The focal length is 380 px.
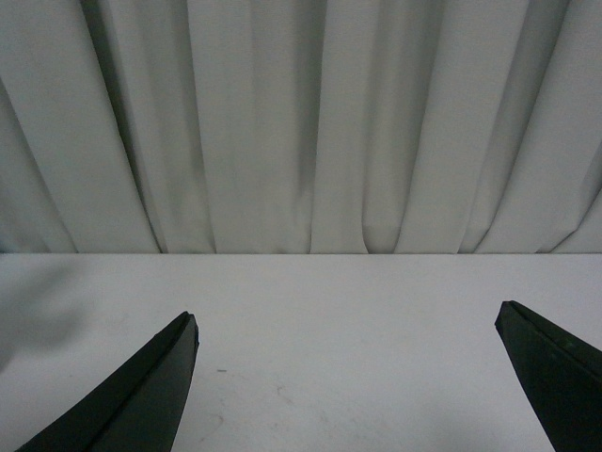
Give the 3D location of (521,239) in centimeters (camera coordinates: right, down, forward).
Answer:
(32.3, 1.3, 54.5)

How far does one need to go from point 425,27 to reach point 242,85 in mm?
205

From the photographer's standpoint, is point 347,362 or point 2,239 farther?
point 2,239

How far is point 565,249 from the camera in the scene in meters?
0.567

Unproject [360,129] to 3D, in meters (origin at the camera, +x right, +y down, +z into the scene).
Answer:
(0.069, -0.117, 0.435)

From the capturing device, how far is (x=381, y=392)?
1.225ft

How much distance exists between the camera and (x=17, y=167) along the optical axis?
486 millimetres

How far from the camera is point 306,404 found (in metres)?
0.362

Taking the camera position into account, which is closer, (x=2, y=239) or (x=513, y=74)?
(x=513, y=74)

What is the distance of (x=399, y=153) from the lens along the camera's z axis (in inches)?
18.55

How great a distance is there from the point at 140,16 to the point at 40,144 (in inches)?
8.09

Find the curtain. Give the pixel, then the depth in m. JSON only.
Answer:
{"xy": [301, 122], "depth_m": 0.447}

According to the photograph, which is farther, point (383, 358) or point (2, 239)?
point (2, 239)

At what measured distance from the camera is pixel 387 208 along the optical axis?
0.517 m

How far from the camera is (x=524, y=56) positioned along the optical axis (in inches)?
15.95

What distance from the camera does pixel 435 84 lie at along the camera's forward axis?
0.404m

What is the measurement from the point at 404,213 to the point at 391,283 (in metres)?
0.099

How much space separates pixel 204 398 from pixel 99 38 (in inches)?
15.74
